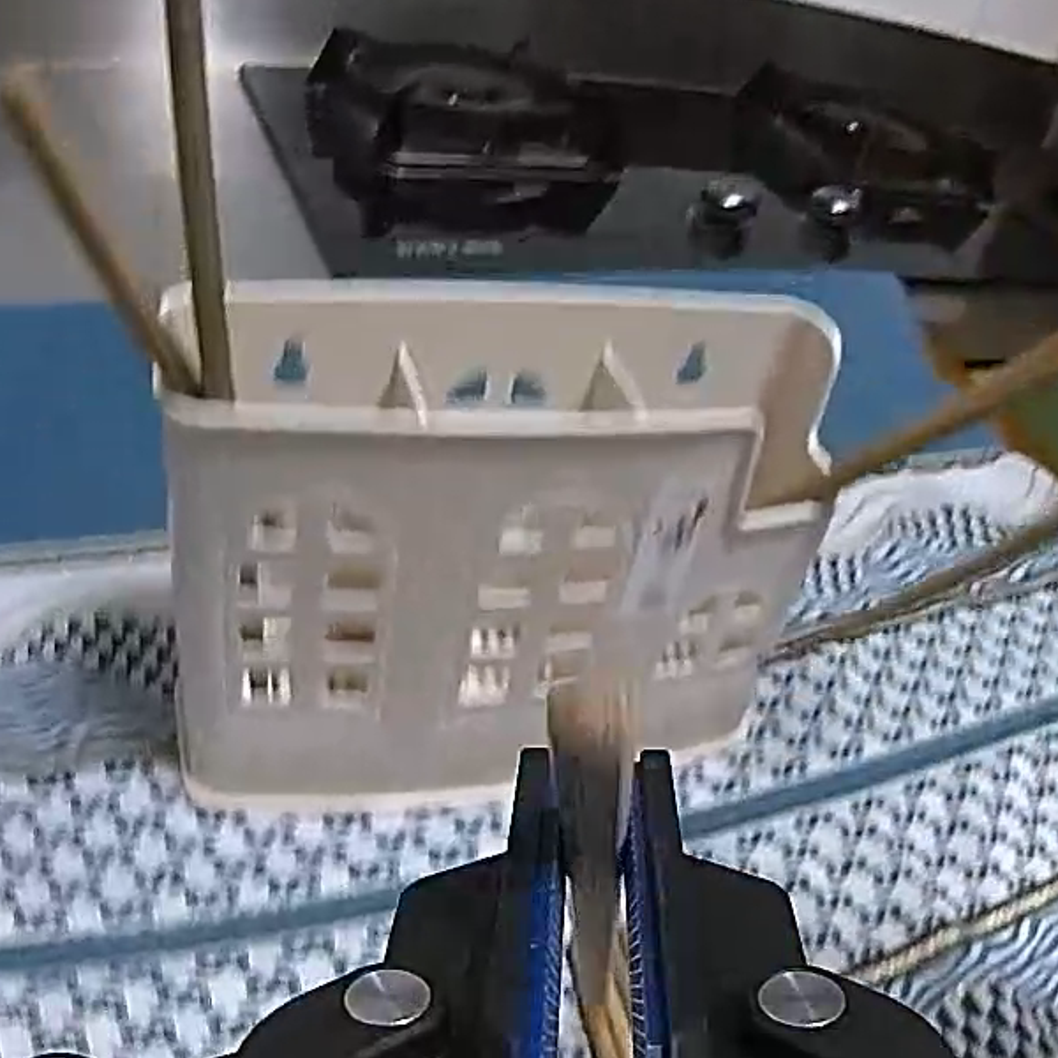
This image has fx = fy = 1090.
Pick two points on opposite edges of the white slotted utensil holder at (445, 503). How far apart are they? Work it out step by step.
Real size ≈ 15.5 cm
Edges: (498, 287), (504, 791)
Apparent size = √((504 - 498)² + (791 - 287)²) = 504 px
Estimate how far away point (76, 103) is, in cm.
77.1
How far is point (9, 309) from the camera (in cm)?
46.1
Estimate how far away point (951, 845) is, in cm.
36.3
